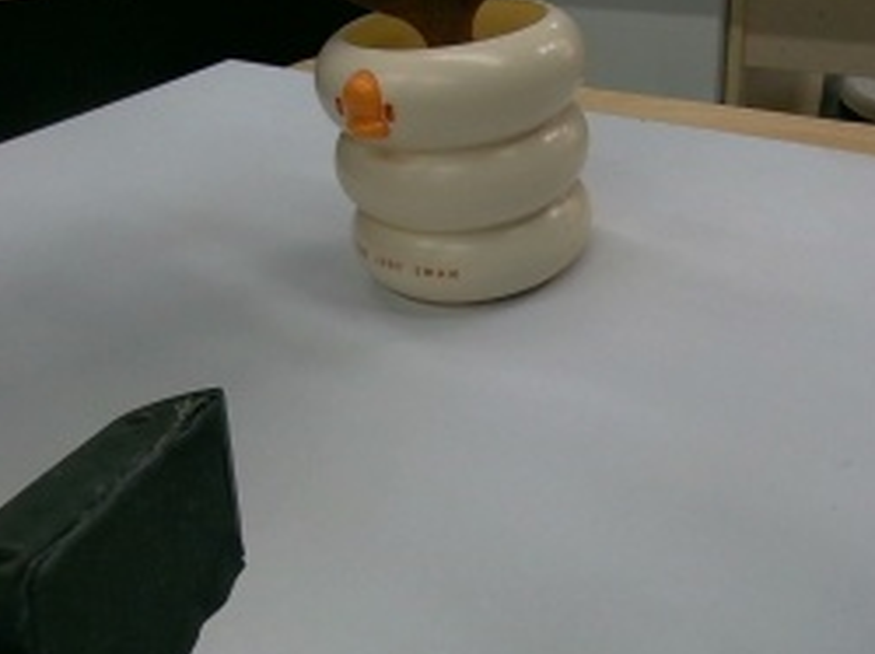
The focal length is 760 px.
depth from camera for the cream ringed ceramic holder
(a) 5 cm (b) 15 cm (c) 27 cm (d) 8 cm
(c)
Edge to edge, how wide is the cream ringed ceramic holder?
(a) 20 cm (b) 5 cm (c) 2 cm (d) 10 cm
(d)
